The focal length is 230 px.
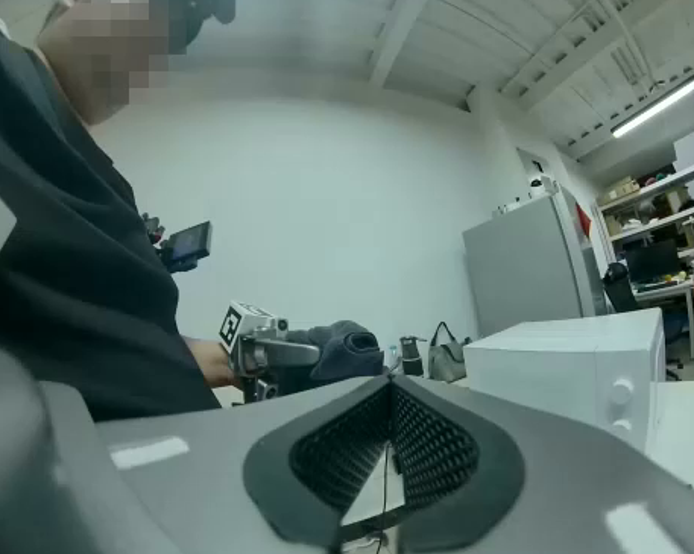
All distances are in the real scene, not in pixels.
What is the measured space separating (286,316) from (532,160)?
6.552ft

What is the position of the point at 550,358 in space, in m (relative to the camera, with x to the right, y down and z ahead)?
(0.377, 0.165, 0.320)

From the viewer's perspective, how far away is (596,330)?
12.34 inches

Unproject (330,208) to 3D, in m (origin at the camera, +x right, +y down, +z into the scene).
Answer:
(-0.089, -0.339, 1.135)

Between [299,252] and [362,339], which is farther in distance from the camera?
[299,252]

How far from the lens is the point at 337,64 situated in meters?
1.332

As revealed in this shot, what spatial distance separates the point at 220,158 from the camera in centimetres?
107.0

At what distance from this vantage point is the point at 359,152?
1.235 m

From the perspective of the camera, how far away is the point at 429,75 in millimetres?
1389

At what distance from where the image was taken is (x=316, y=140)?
1.196m

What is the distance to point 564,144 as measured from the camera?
200.1 centimetres

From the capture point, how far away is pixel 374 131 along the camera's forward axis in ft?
4.235

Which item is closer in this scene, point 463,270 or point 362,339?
point 362,339

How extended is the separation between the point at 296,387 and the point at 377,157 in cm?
130.2

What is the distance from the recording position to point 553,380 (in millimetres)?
313

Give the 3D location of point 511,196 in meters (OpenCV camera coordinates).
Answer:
(1.151, -0.582, 1.321)

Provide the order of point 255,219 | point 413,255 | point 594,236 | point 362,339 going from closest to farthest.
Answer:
point 362,339 < point 255,219 < point 413,255 < point 594,236

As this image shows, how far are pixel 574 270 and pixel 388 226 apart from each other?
2.915ft

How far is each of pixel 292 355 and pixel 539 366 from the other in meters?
0.454

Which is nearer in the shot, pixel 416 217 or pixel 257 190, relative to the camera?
pixel 257 190

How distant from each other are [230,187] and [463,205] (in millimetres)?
1349

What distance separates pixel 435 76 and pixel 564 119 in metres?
1.795

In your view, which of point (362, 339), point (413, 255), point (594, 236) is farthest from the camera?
point (594, 236)
